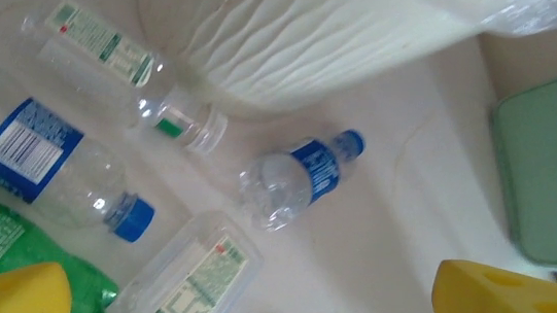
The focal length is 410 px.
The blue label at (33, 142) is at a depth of 9.4 in.
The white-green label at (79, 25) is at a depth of 10.7 in.
